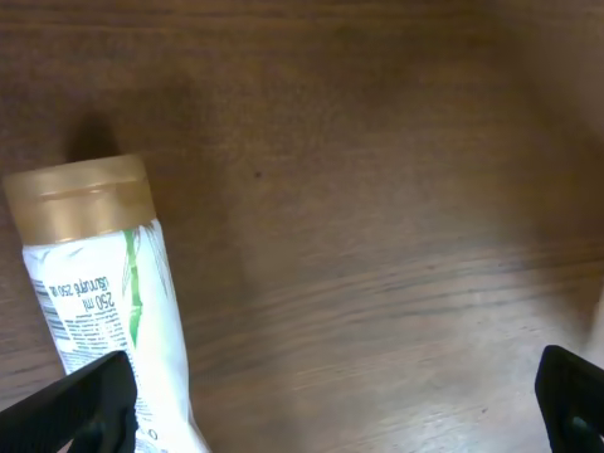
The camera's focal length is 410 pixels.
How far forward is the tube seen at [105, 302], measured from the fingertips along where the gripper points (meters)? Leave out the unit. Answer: 0.048
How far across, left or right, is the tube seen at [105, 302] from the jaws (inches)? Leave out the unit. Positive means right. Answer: -3.3
